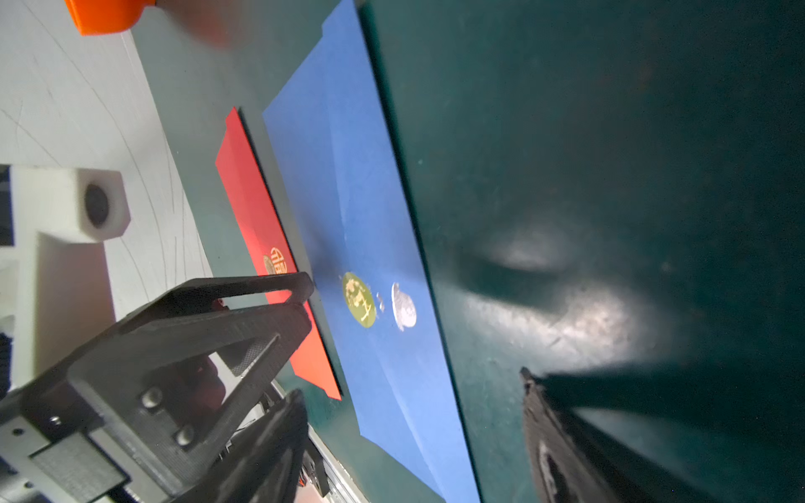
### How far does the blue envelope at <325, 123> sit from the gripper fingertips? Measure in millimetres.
119 mm, roughly.

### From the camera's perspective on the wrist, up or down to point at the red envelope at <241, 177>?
I'd say up.

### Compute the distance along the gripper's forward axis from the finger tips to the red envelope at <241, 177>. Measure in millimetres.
I'd say 175 mm.

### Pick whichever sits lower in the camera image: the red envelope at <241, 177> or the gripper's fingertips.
The gripper's fingertips are lower in the camera image.

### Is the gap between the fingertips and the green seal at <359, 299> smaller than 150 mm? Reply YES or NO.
YES

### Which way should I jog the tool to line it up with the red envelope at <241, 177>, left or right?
Left, I think.

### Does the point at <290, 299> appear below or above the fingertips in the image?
In the image, the point at <290, 299> is above the fingertips.

